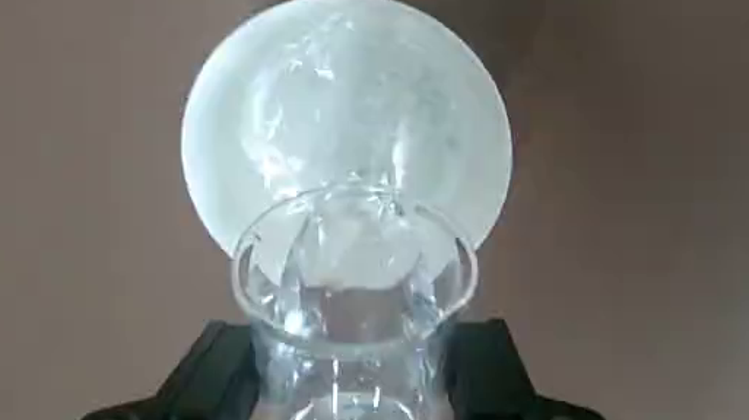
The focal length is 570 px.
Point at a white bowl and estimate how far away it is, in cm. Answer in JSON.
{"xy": [336, 86], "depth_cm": 22.9}
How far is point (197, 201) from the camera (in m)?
0.212
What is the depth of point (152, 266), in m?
0.268
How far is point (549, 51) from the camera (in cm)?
23.4
